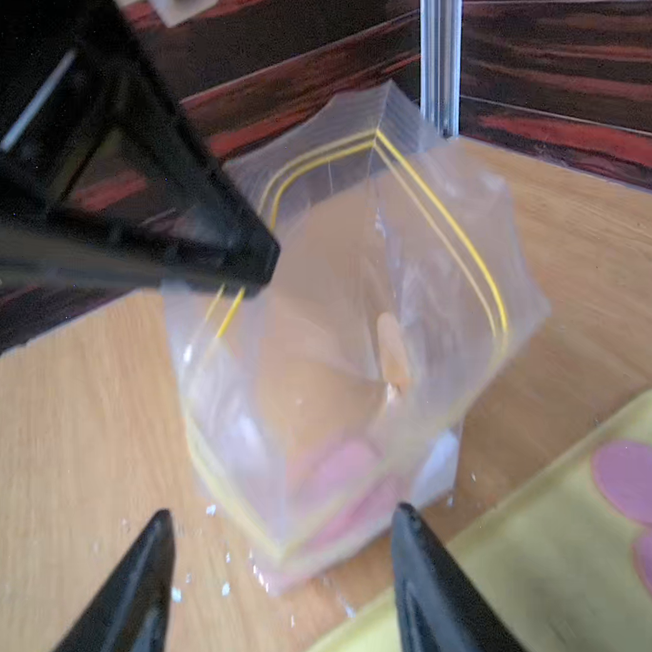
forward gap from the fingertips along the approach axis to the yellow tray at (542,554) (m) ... 0.07
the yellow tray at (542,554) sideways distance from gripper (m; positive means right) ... 0.14
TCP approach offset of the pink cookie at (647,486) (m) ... 0.09
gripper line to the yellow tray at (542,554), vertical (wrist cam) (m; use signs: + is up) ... -0.12
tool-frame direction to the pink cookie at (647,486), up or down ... down
